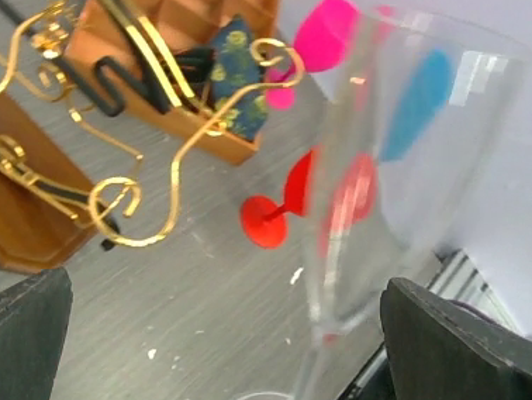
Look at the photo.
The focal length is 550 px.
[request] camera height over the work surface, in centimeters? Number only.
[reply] 54.8
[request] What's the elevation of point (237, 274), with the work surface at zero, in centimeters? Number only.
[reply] 0.0
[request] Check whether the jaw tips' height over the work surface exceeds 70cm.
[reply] No
